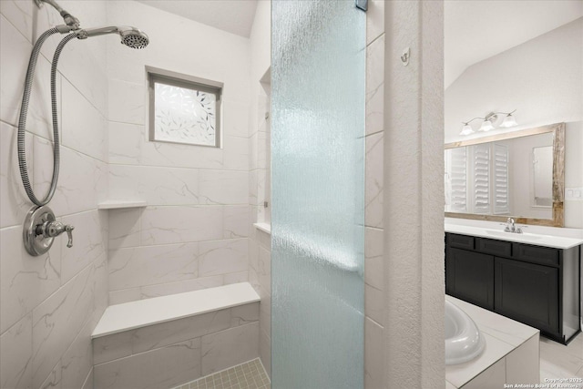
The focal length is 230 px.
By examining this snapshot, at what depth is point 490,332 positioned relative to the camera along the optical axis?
1.04 meters

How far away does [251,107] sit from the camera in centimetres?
186

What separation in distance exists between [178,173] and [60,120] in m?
0.79

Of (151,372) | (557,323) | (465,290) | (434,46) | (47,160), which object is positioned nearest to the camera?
(434,46)

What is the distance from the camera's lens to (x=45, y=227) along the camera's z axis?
2.48 feet

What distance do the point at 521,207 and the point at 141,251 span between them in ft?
10.9

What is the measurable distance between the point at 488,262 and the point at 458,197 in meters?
0.90

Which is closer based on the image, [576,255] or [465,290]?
[576,255]

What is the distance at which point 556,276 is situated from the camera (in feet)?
5.42

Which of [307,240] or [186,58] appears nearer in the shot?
[307,240]

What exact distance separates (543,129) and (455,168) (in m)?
0.81

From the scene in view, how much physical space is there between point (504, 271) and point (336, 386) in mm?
2130

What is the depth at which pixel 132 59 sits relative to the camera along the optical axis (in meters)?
1.57

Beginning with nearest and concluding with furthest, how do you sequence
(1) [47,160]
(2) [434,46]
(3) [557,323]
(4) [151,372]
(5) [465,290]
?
(2) [434,46] → (1) [47,160] → (4) [151,372] → (3) [557,323] → (5) [465,290]

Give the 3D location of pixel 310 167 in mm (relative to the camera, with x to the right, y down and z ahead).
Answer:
(49, -72, 600)

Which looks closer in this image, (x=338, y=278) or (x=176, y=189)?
(x=338, y=278)

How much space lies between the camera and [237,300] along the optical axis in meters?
1.62

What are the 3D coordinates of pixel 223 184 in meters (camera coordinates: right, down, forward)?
(-0.55, -0.08, 1.85)

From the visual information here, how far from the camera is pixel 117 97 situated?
5.02 ft

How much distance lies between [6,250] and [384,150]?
3.47 feet

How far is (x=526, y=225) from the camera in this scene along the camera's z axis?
7.11ft

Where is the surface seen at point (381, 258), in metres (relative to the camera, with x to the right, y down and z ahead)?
(0.25, 0.18, 0.63)

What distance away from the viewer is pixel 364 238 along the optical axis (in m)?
0.68
